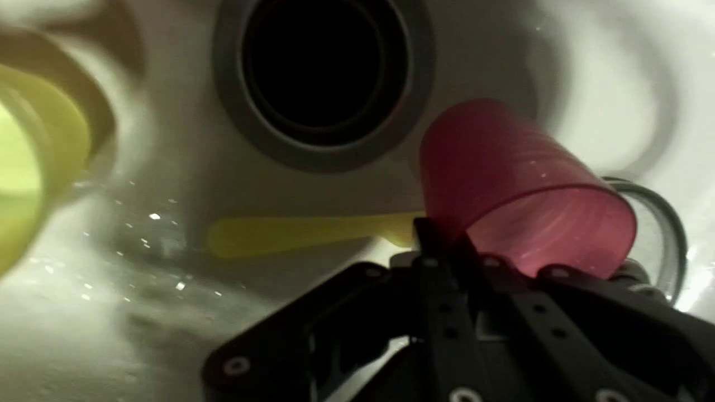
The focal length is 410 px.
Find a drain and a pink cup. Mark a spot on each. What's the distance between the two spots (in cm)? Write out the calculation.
Drain: pixel (324, 45), depth ≈ 21.1 cm
Pink cup: pixel (512, 191), depth ≈ 12.9 cm
Gap across the image ≈ 10.2 cm
Depth gap = 21.1 - 12.9 = 8.2 cm
Distance = sqrt(gap across the image^2 + depth gap^2) = sqrt(10.2^2 + 8.2^2) = 13.1 cm
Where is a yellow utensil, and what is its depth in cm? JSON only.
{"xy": [242, 236], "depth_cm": 21.9}
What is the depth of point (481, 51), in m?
0.224
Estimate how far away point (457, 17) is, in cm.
21.5
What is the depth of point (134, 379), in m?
0.212
